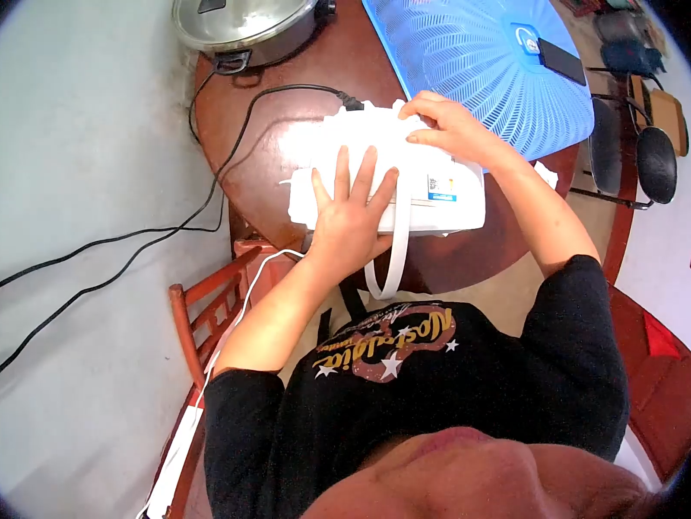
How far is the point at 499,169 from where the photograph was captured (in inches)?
10.77

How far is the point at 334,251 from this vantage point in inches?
12.27

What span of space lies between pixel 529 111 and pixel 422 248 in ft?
1.478

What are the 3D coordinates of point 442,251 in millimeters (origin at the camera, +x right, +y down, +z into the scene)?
(262, -22, 681)

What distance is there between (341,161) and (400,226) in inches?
4.36

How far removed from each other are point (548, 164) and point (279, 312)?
78.1 cm

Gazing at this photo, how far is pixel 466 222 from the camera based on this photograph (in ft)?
1.203

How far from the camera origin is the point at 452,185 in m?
0.336

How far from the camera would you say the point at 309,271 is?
12.38 inches

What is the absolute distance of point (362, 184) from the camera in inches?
12.20

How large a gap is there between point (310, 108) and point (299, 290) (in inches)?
25.64

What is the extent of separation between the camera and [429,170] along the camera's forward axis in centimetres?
33.1

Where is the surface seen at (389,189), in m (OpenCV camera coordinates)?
(0.055, -0.085, 0.315)

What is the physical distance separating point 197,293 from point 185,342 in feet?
0.512

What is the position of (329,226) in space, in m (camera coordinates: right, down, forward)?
(-0.018, -0.040, 0.316)

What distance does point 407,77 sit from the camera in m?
0.458

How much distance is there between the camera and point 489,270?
662 millimetres
